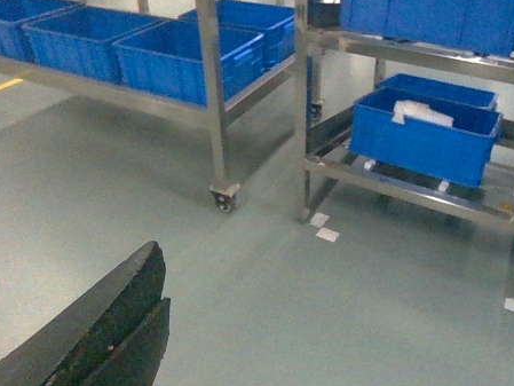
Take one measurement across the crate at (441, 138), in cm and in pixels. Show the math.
True size ≈ 41.1 cm
Edge pixels: (354, 117), (490, 151)
Size in the image = √((490 − 354)² + (151 − 117)²) = 140 px
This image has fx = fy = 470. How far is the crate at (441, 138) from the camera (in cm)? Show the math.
Distance from the camera = focal length × true size ÷ size in the image = 470 × 41.1 ÷ 140 = 138.0 cm
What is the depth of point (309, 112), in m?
1.379
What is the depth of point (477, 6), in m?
1.084
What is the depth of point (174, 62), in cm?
146.3
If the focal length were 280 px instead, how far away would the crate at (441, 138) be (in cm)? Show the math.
Distance from the camera = focal length × true size ÷ size in the image = 280 × 41.1 ÷ 140 = 82.2 cm
